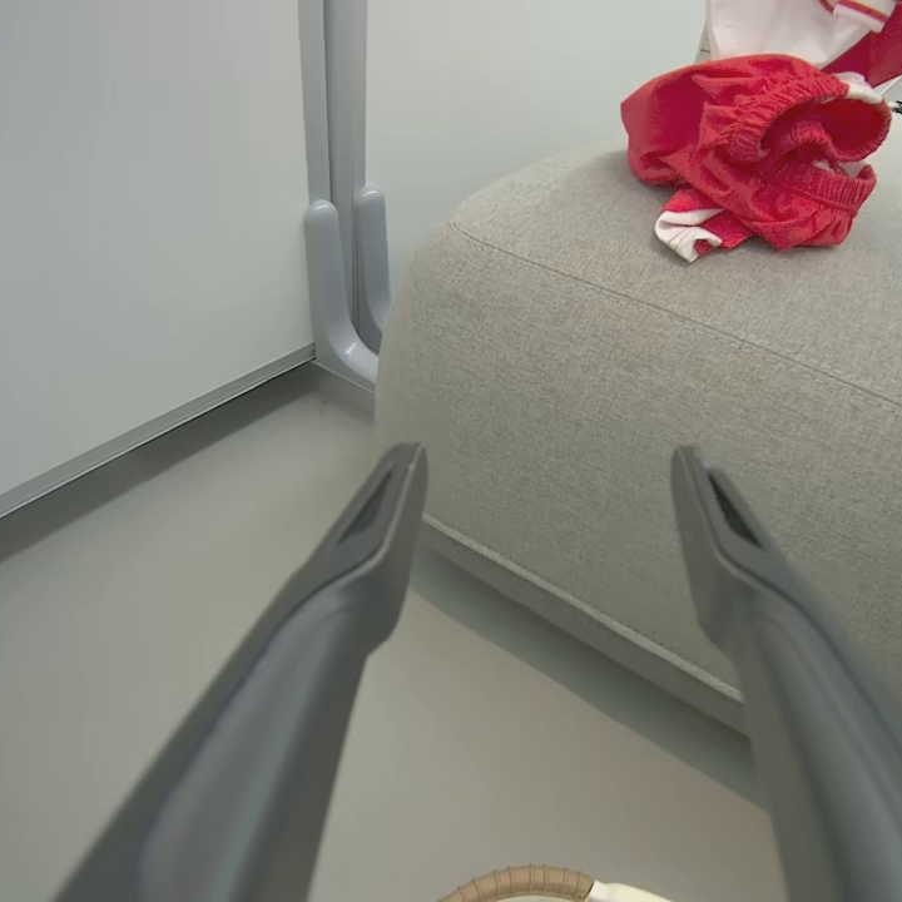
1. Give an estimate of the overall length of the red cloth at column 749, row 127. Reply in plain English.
It comes to about 15.5 centimeters.
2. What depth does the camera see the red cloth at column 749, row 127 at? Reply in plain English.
Somewhere near 31.5 centimeters.
